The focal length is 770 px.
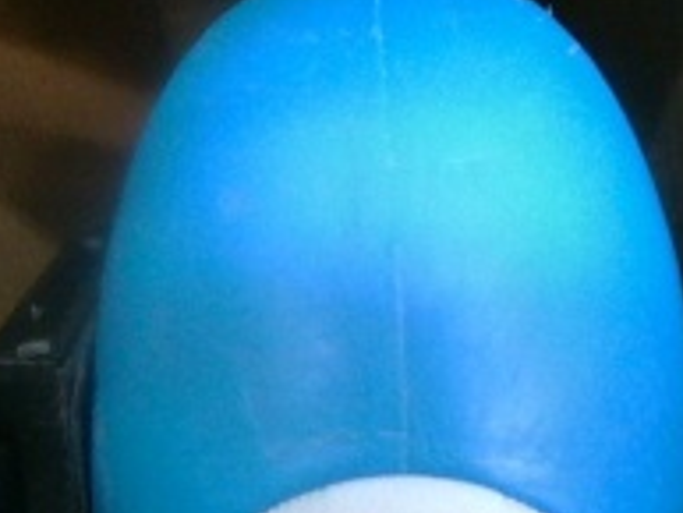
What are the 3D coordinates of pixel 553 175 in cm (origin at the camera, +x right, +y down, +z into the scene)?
(1.9, -0.8, 7.2)

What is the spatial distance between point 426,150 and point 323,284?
15mm

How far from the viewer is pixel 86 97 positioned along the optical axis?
146mm

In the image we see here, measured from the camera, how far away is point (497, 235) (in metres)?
0.069

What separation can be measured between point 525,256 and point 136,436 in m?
0.038

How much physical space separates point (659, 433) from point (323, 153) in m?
0.039

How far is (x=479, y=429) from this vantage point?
65 millimetres

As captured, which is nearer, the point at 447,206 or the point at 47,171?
the point at 447,206

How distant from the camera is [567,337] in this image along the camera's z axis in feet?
0.226

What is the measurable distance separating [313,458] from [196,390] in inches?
0.47

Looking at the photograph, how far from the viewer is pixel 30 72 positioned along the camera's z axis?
0.400ft

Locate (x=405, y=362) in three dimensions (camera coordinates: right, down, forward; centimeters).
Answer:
(0.5, 0.9, 6.6)

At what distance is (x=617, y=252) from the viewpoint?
7.3 centimetres

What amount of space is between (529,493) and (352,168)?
0.031 m

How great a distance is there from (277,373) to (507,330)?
0.020m

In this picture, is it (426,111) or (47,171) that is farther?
(47,171)

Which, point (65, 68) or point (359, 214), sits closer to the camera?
point (359, 214)

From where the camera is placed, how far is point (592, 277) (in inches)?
2.80

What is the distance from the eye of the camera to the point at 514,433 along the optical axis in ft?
0.216

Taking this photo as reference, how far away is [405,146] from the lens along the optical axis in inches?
2.75

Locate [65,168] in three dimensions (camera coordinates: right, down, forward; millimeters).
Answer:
(-49, -16, 131)
